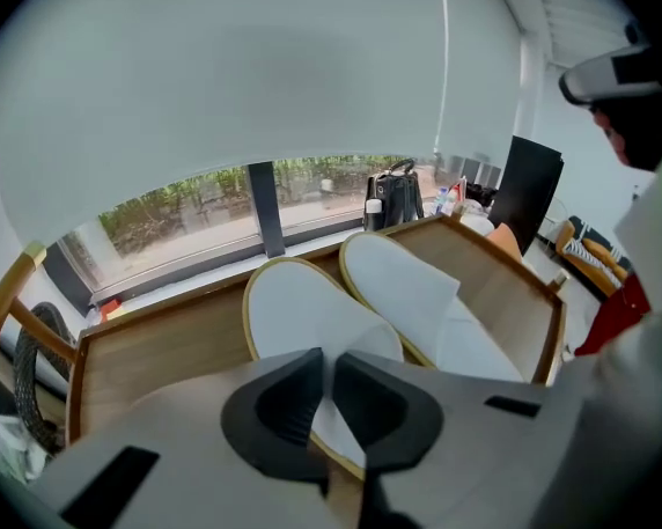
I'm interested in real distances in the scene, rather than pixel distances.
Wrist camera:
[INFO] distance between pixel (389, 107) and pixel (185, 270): 99 cm
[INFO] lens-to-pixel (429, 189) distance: 134 cm
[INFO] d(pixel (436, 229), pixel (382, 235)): 15 cm
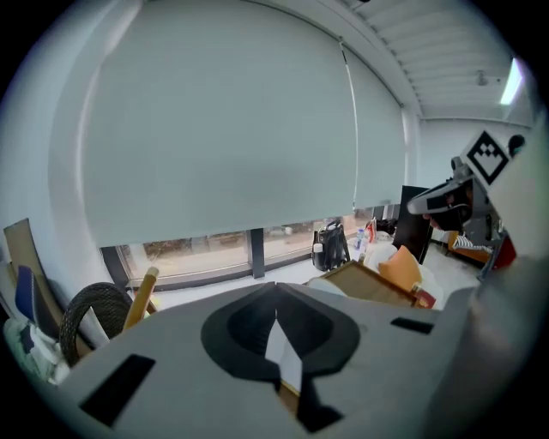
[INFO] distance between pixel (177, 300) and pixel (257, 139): 98 cm
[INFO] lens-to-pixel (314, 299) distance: 8 cm
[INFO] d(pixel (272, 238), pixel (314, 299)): 106 cm
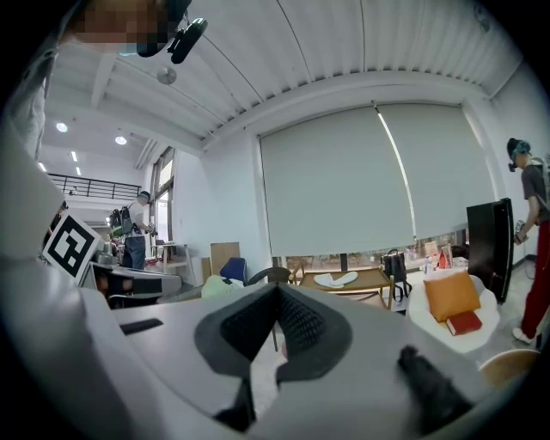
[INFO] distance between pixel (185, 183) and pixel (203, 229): 129 cm
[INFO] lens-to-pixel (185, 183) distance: 247 cm
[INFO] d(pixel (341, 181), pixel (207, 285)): 198 cm
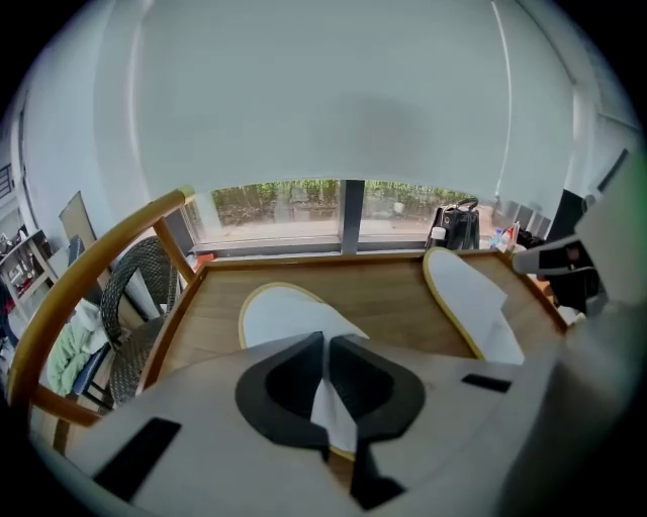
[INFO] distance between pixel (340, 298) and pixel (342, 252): 57 cm
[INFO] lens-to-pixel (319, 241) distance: 78 cm
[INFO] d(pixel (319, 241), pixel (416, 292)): 62 cm
